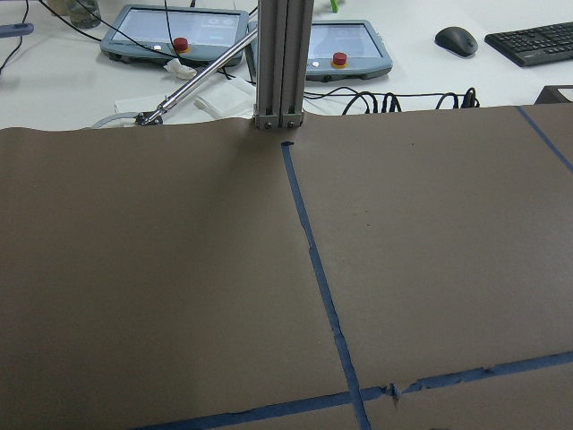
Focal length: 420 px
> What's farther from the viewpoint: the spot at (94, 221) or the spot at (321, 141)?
the spot at (321, 141)
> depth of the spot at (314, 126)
0.605 m
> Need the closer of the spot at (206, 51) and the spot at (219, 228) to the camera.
the spot at (219, 228)
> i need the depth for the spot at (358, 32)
0.966 m
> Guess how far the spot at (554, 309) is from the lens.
0.431 m
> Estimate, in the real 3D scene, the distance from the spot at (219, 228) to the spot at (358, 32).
0.705 m
